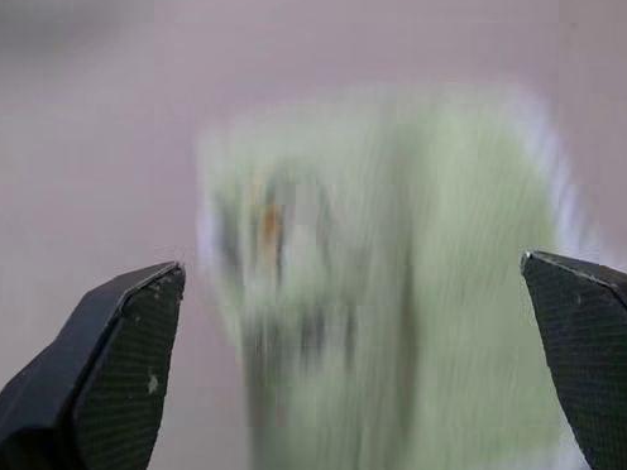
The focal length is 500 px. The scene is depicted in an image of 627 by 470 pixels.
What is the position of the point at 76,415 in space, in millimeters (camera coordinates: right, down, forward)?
(-28, 22, 59)

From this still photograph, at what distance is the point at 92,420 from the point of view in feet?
0.203

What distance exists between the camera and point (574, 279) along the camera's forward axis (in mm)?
86

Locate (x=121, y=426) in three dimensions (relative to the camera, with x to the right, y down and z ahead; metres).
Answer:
(-0.027, 0.027, 0.070)

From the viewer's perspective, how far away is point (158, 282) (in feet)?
0.294

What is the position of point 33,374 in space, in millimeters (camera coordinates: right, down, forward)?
(-36, 18, 62)

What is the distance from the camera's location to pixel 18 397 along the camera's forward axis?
0.059 meters

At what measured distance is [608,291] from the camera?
2.98 inches

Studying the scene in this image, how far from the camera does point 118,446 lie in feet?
0.225

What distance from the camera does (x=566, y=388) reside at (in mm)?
89

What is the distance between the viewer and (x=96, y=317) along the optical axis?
7.1 centimetres

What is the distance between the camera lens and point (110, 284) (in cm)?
8.3
